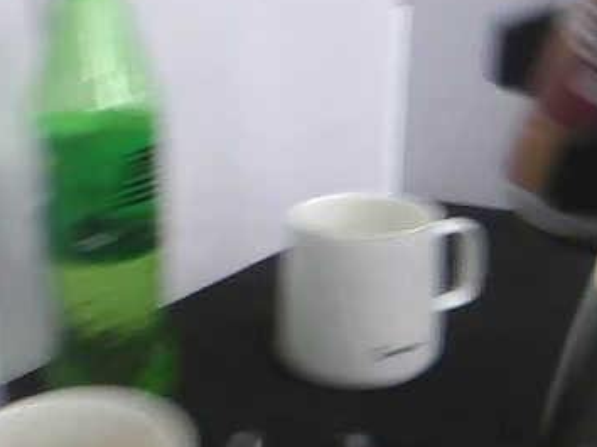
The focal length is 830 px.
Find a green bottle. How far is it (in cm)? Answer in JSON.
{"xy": [98, 110], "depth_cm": 35.8}
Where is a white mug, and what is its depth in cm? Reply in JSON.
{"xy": [365, 304], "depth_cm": 44.2}
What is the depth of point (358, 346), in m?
0.447
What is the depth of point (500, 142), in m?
0.769
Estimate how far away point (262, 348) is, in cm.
50.0
